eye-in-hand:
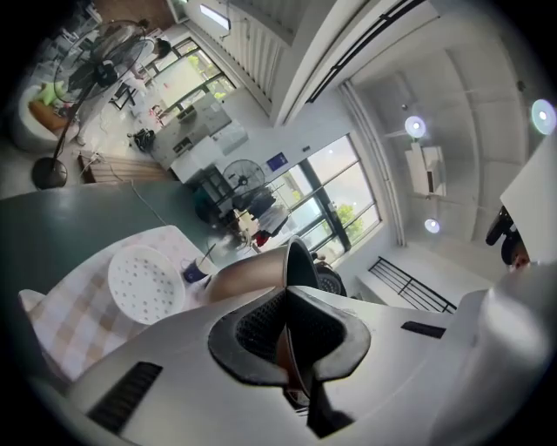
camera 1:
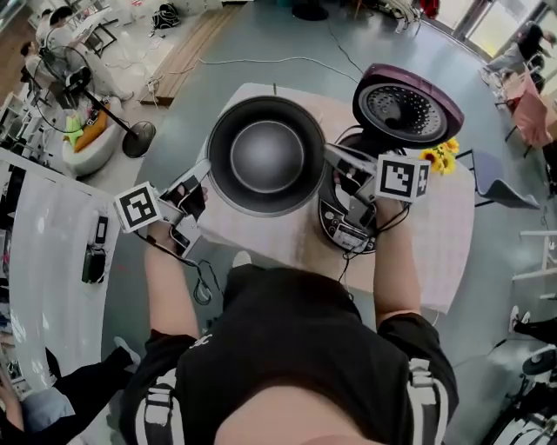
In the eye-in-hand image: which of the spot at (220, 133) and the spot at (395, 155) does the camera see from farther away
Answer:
the spot at (395, 155)
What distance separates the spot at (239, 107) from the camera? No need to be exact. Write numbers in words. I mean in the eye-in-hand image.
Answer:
two hundred thirty-eight centimetres
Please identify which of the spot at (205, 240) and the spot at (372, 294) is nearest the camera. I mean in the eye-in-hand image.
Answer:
the spot at (205, 240)
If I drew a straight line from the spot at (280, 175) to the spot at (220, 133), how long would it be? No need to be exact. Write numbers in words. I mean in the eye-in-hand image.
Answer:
one hundred sixty-two centimetres
